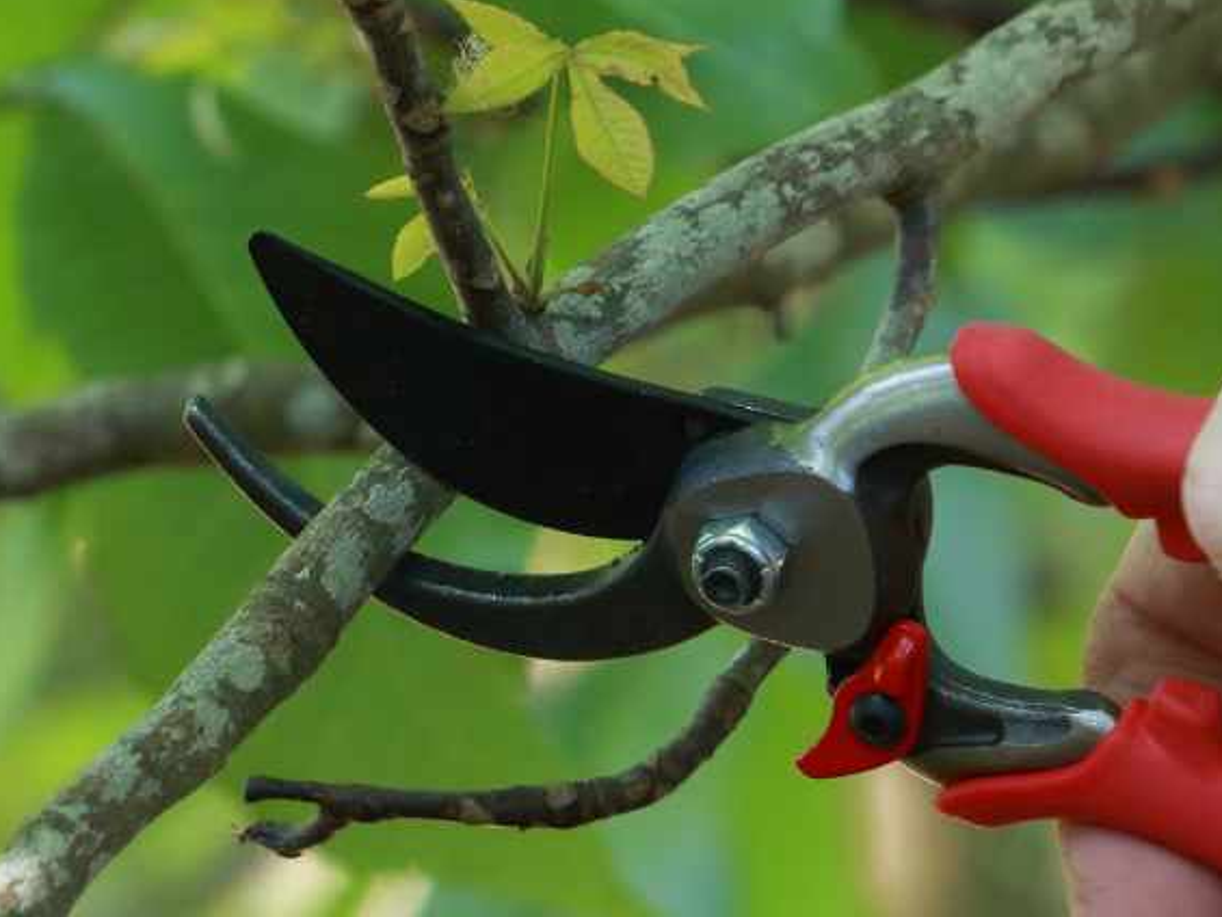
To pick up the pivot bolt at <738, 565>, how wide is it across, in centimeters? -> about 1.3 cm
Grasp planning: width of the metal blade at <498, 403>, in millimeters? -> about 19 mm
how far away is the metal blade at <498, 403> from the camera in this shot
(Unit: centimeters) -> about 46.2 cm
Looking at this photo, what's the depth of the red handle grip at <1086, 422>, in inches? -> about 17.8 in
